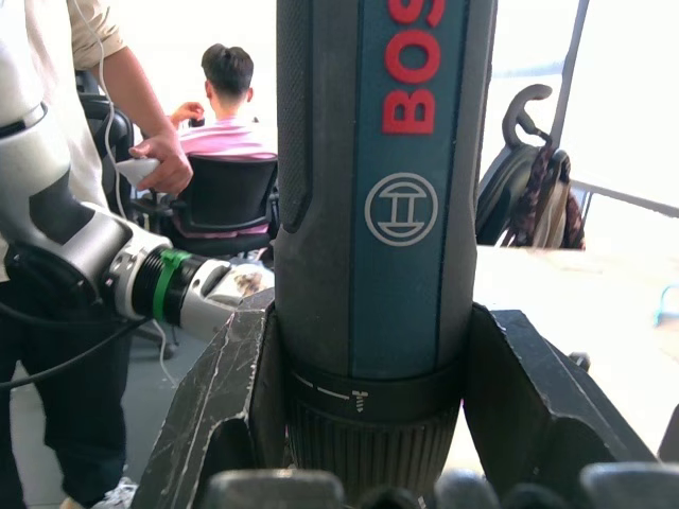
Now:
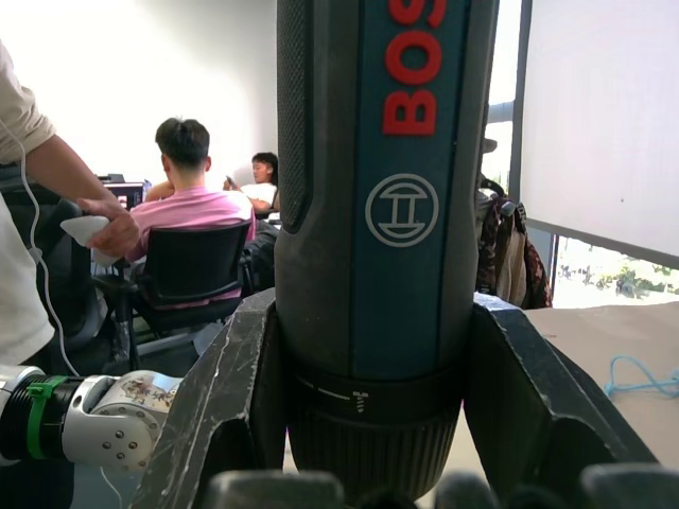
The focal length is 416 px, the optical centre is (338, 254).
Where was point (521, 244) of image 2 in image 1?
[564, 194]
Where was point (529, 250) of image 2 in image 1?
[570, 202]
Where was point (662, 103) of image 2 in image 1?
out of view
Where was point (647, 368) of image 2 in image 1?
out of view
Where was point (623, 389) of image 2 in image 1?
[674, 315]
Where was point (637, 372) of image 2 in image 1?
out of view
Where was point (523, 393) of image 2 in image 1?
on the gripper
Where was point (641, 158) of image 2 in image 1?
out of view
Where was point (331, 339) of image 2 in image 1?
on the gripper
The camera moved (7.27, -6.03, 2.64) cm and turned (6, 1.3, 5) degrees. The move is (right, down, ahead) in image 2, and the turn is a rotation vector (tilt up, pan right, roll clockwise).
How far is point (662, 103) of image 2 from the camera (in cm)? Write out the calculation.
Same point in image 1: out of view, so can't triangulate
Depth ~ 89.6 cm
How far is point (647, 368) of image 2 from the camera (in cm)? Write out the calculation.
Same point in image 1: out of view, so can't triangulate
Depth ~ 47.7 cm
